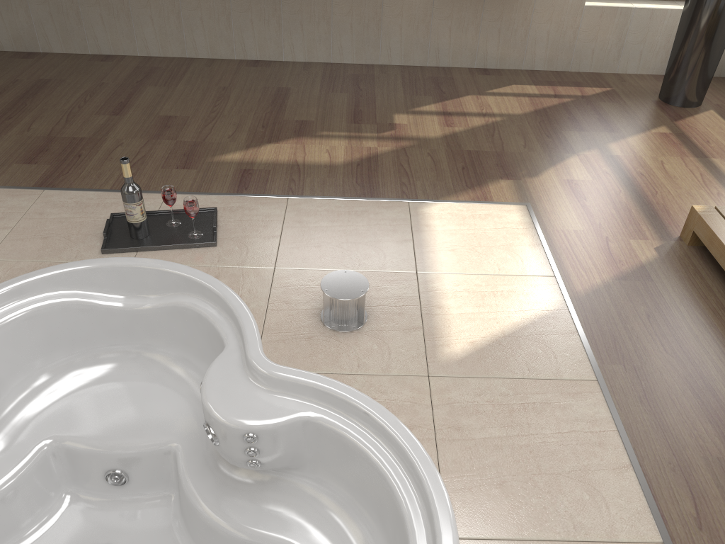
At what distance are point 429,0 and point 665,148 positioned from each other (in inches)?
63.9

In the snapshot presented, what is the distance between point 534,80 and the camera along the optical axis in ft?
12.6

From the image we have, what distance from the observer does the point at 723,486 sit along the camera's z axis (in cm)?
154

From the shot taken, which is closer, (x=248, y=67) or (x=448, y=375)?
(x=448, y=375)

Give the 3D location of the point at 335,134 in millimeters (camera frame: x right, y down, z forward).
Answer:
(-131, -678, 3108)

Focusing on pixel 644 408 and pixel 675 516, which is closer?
pixel 675 516

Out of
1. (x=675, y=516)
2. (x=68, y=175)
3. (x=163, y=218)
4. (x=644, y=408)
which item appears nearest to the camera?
(x=675, y=516)

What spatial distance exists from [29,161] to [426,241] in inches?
70.9

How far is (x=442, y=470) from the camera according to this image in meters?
1.55

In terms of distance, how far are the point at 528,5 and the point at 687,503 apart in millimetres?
3129

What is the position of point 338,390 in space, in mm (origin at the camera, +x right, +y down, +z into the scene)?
(-65, 326, 1727)

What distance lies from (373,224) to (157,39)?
231cm

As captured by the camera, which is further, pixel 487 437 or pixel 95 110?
pixel 95 110

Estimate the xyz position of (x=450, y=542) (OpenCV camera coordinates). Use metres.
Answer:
(0.19, 0.60, 1.38)

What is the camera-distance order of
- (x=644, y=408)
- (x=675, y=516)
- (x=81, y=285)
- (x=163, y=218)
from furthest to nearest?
(x=163, y=218)
(x=81, y=285)
(x=644, y=408)
(x=675, y=516)

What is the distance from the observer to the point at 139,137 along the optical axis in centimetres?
300

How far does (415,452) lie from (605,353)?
0.73m

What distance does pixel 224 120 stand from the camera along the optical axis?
3.20 metres

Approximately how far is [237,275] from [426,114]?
5.45 feet

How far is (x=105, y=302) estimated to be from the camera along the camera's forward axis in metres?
2.20

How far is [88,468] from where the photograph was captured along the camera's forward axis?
2.10 metres

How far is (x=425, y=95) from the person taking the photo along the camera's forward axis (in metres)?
3.57

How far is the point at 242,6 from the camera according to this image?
12.4ft
